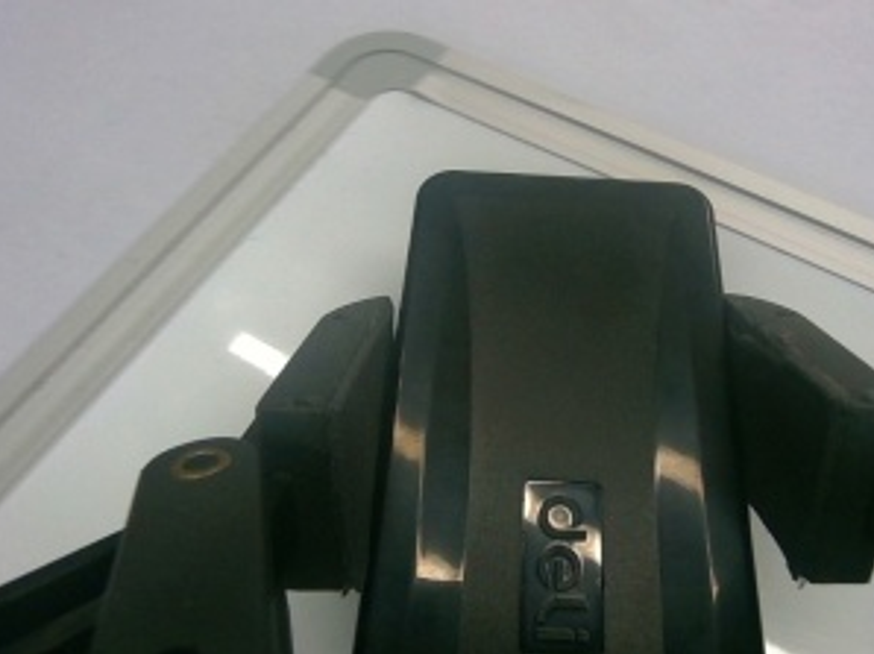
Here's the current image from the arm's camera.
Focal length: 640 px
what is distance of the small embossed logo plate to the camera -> around 7.3 centimetres
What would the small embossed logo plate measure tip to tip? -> around 1.9 centimetres
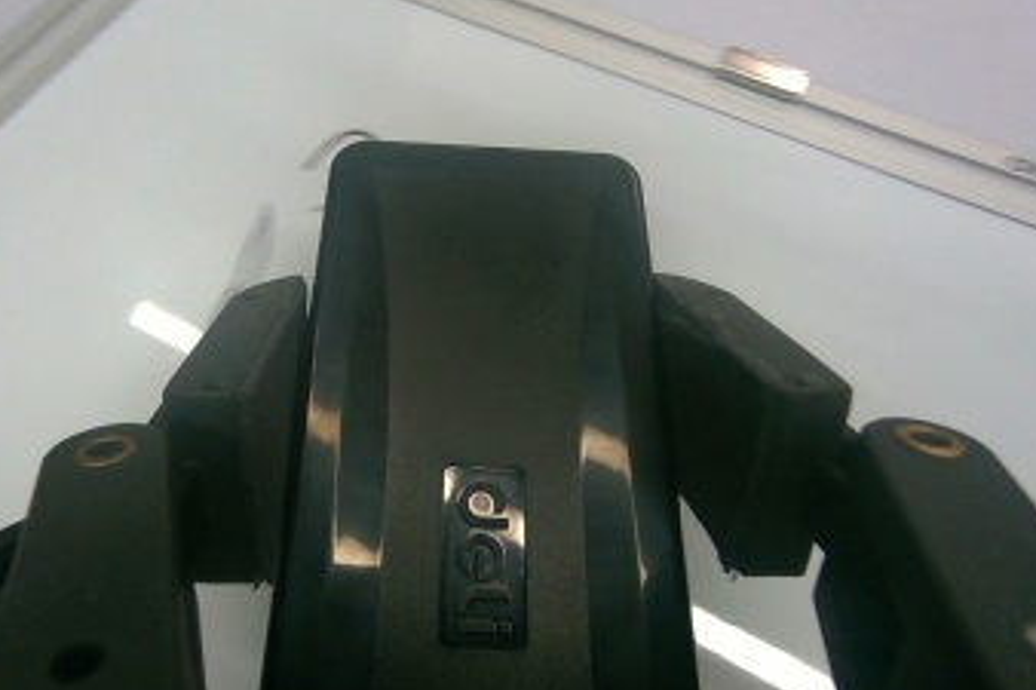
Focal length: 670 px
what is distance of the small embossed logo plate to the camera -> around 7.3 centimetres
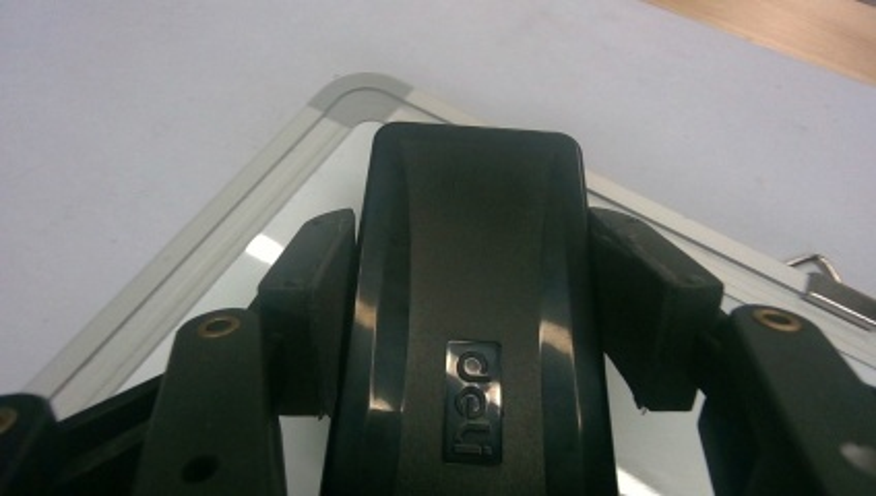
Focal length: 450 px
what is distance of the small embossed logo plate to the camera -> around 7.4 centimetres
